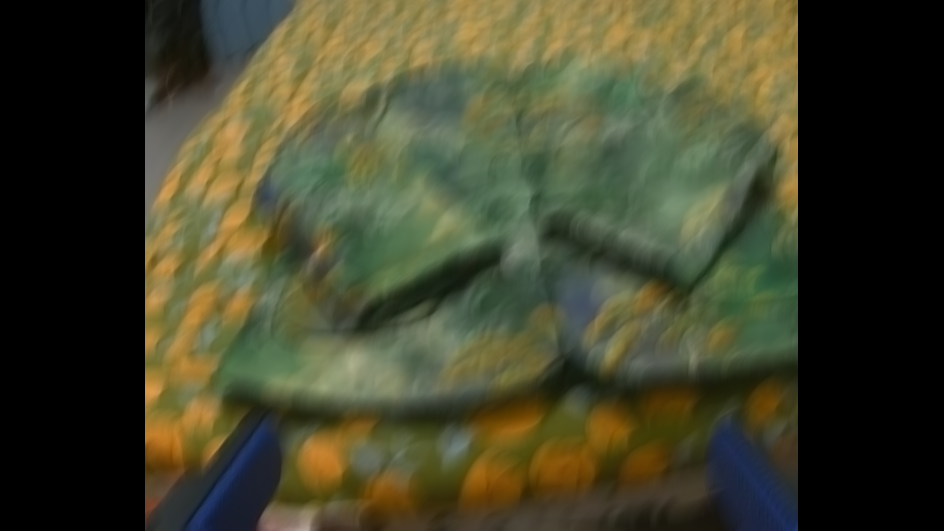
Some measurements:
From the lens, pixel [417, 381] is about 0.336 m away.
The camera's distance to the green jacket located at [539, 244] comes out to 0.439 m.
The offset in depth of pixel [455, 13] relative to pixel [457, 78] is 0.362 m.
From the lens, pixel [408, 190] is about 0.496 m away.
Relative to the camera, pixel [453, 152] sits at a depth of 0.593 m.
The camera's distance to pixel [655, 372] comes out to 0.310 m.
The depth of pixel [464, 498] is 0.320 m.
